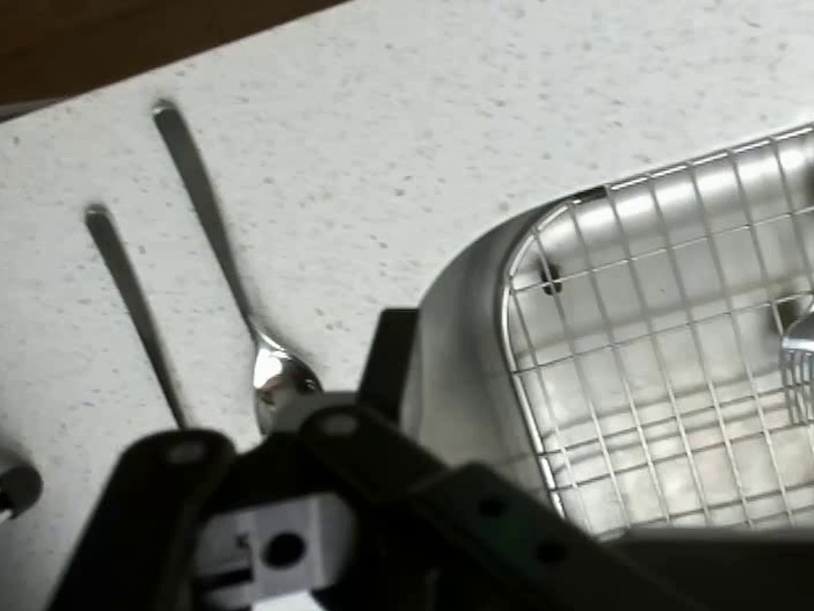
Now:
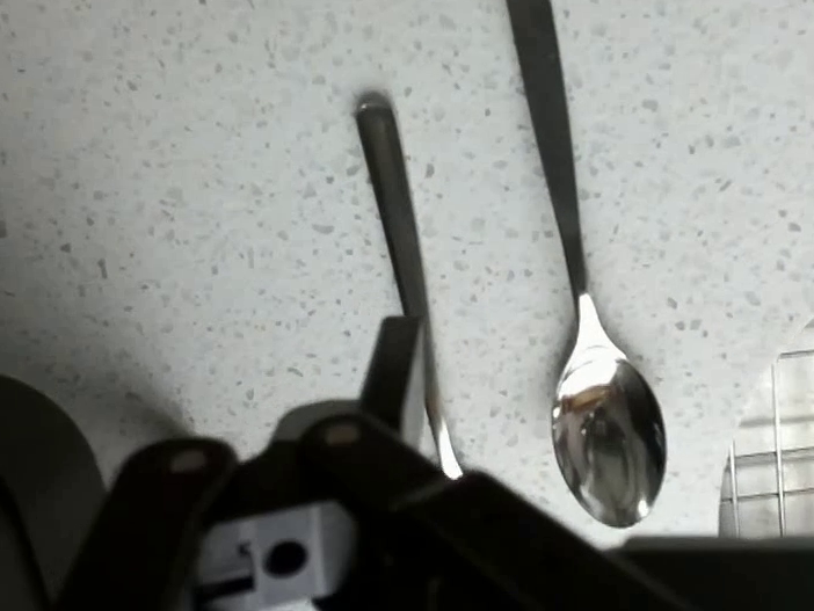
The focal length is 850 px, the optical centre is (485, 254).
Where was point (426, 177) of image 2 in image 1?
[140, 255]
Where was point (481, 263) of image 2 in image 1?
[190, 307]
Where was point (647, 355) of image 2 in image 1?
[314, 351]
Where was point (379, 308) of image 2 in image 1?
[132, 350]
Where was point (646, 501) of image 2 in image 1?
hidden
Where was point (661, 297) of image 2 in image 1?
[311, 309]
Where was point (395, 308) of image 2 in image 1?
[141, 348]
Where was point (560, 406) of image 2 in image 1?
[252, 395]
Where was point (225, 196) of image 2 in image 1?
[18, 290]
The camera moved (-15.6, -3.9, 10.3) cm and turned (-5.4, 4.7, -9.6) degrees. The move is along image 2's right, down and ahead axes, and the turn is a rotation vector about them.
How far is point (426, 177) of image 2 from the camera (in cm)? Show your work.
In image 1: (140, 255)
Lens distortion: small
Corrected for the turn = (140, 255) rotated by (5.4, -4.7, 9.6) degrees = (65, 107)
Parallax in x = 65 − 426 = -361 px
Pixels from centre = 65 − 485 = -420 px
Depth = (focal length × move right − pixels from centre × move ahead) / parallax = (850 × (-15.6) − (-420) × 10.3) / (-361) = (-13260 − (-4326)) / (-361) = -8934 / (-361) = 24.7 cm
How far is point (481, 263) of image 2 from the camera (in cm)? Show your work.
In image 1: (190, 307)
Lens distortion: small
Corrected for the turn = (190, 307) rotated by (5.4, -4.7, 9.6) degrees = (111, 170)
Parallax in x = 111 − 481 = -370 px
Pixels from centre = 111 − 485 = -374 px
Depth = (focal length × move right − pixels from centre × move ahead) / parallax = (850 × (-15.6) − (-374) × 10.3) / (-370) = (-13260 − (-3852.2)) / (-370) = -9407.8 / (-370) = 25.4 cm
